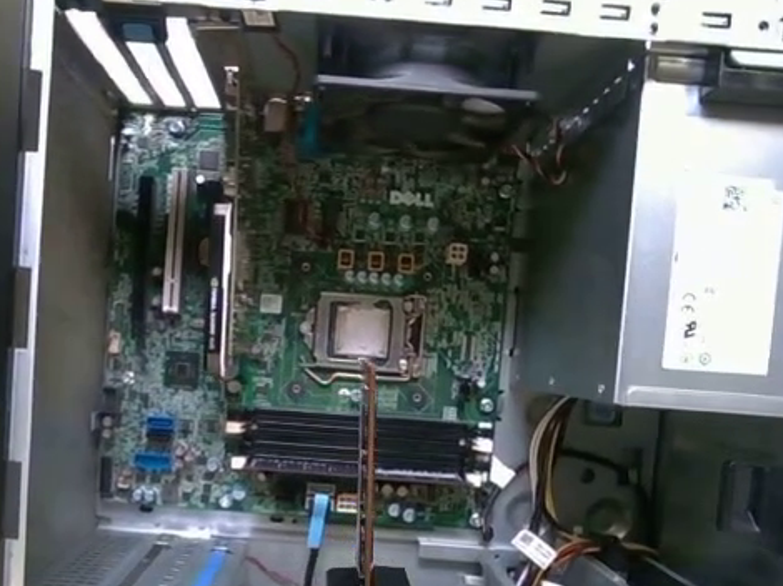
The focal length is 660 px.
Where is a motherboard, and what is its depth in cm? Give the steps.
Location: (250, 302)
Edges: (109, 299), (502, 334)
Apparent size = √((502 - 109)² + (334 - 299)²) = 395 px
Actual size ≈ 24.3 cm
Depth = focal length · actual size / apparent size = 660 · 24.3 / 395 = 40.6 cm
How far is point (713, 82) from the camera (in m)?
0.250
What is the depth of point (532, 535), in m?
0.387
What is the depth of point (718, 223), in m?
0.260
